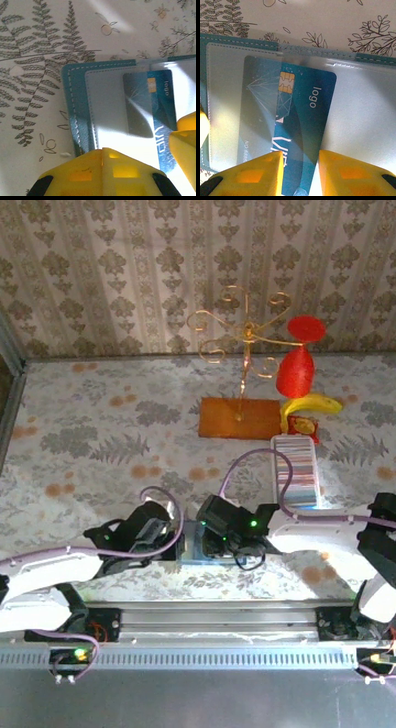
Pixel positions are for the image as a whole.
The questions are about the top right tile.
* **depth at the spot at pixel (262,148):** 4.3 inches.
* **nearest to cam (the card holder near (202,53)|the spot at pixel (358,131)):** The spot at pixel (358,131).
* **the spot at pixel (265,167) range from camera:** 2.8 inches.
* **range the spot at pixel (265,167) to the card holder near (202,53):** 3.7 inches.
